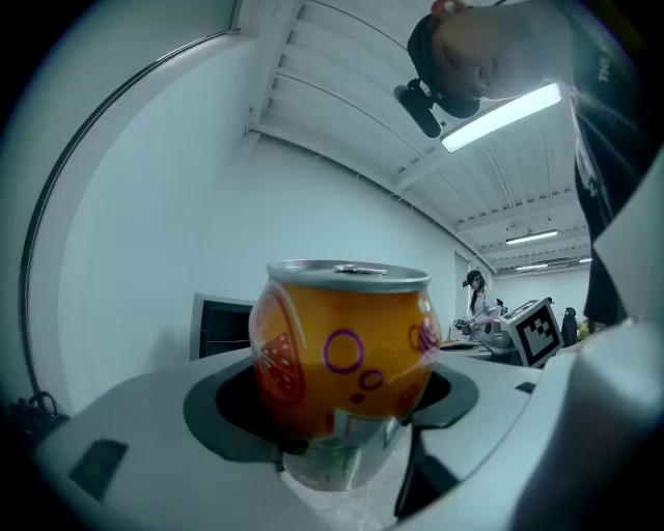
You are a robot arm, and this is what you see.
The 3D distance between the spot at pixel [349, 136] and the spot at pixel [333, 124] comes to 0.7 feet.
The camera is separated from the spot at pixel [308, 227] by 5.1 feet.
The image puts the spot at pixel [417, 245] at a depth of 7.4 feet.
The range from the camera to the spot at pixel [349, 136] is 4.8 feet.
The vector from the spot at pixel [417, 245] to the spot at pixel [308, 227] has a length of 5.6 feet.
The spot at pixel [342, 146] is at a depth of 5.3 feet.
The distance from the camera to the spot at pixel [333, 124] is 4.4 feet.
